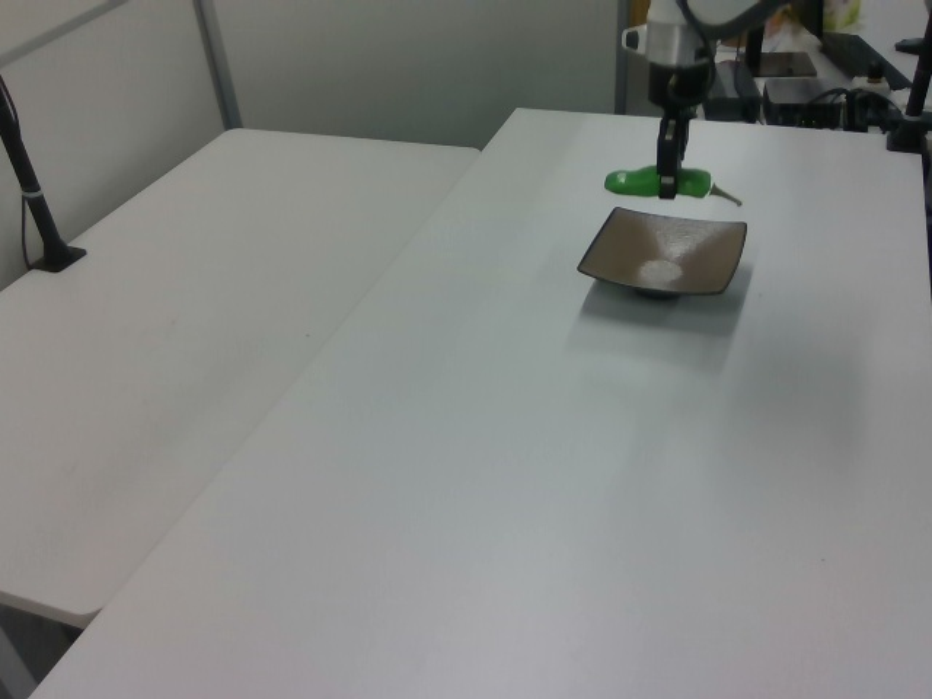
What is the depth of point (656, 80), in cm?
113.3
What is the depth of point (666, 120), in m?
1.143
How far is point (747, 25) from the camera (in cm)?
95.8
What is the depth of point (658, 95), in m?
1.137
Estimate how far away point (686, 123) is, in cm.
115.9
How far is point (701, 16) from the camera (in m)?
0.967
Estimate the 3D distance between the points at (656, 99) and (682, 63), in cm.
6.0
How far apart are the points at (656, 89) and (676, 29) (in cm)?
8.2
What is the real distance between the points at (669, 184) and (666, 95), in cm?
12.1
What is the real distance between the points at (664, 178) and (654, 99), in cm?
10.6
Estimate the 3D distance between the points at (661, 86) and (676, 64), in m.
0.032
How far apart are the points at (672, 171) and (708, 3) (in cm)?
25.4
